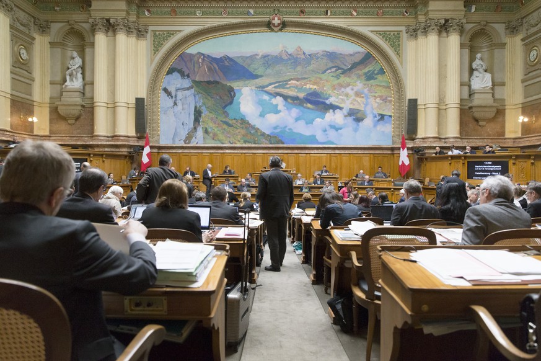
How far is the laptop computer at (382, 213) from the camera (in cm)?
489.5
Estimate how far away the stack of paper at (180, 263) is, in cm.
164.0
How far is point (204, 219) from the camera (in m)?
3.762
